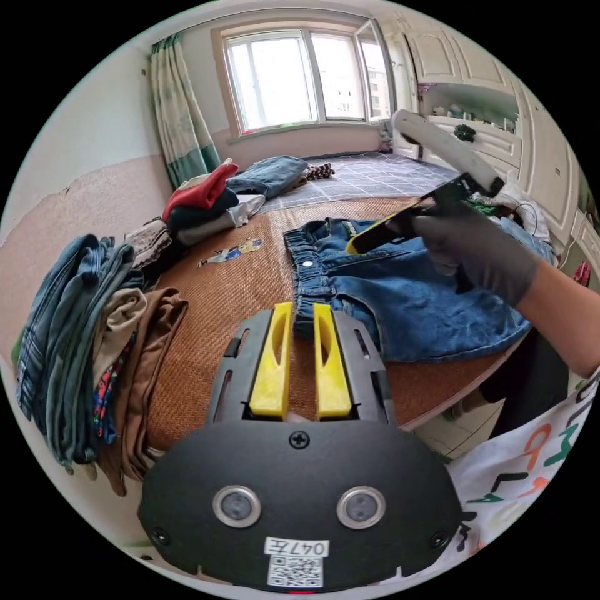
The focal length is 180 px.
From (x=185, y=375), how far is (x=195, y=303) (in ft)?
0.60

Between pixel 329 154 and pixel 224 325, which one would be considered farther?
pixel 329 154

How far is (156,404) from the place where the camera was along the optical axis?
227 mm

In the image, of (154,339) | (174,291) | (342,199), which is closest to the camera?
(154,339)

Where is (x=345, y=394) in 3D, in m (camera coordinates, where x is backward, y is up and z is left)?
(-0.067, -0.037, -0.018)

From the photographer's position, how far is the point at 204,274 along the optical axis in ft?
1.50

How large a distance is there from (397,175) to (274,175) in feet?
3.39

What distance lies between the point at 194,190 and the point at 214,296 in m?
0.43

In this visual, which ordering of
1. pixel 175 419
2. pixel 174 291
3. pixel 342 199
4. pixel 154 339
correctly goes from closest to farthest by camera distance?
pixel 175 419
pixel 154 339
pixel 174 291
pixel 342 199

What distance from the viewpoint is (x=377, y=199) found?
0.72m

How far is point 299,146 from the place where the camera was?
69.50 inches

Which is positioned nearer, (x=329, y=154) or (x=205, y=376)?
(x=205, y=376)

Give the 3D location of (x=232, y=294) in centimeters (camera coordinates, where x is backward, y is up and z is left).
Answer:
(-38.4, 2.3, 15.8)

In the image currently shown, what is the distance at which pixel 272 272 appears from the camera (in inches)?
16.47

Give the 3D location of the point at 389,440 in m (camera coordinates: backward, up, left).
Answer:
(-0.044, -0.045, -0.029)

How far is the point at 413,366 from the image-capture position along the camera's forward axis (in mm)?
237

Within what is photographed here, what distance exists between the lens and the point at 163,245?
48.8 cm

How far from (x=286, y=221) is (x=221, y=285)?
1.195ft

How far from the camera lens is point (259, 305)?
0.35 m

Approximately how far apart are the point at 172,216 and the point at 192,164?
167.7cm

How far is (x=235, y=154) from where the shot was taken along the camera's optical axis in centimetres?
166.7

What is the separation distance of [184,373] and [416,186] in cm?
150.2
